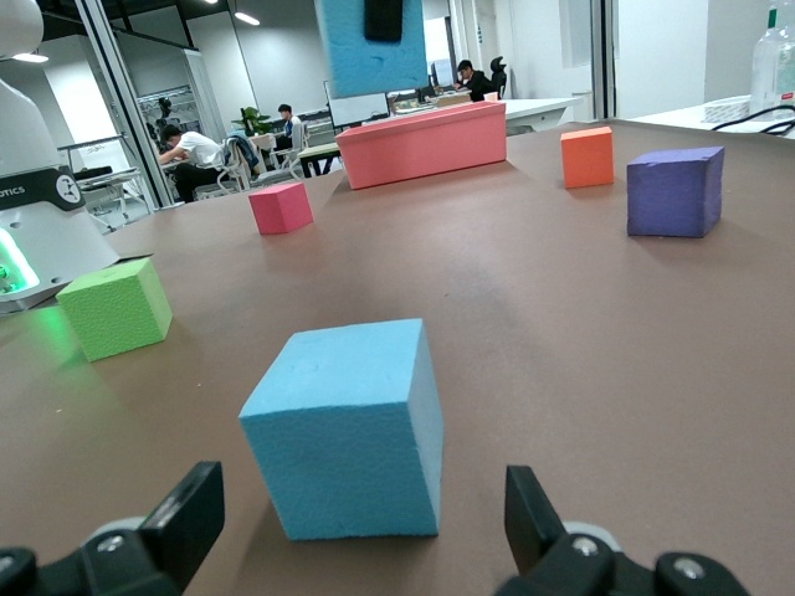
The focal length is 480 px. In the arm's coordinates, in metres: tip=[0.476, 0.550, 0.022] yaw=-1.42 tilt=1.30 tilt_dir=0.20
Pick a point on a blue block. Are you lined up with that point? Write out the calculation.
Blue block: pixel (343, 425)
Where the gripper would land if lowered straight down: (368, 474)
Offset right in the image ~ -0.005 m
Offset up in the image ~ 0.003 m
Image right, in the arm's axes = (cos(yaw), sin(yaw)) = (cos(-1.42), sin(-1.42)) = (0.150, -0.989)
Image up, in the arm's axes = (-sin(yaw), cos(yaw)) = (0.989, 0.150)
Move = offset right * image right + offset up * image up = -0.005 * (0.150, -0.989) + 0.003 * (0.989, 0.150) = (0.002, 0.005) m
Goal = tip + move = (0.476, 0.550) + (0.002, 0.005) = (0.478, 0.555) m
Length of the move = sqrt(0.002**2 + 0.005**2) = 0.005 m
Lined up (within 0.02 m)? 0.005 < 0.02, so yes
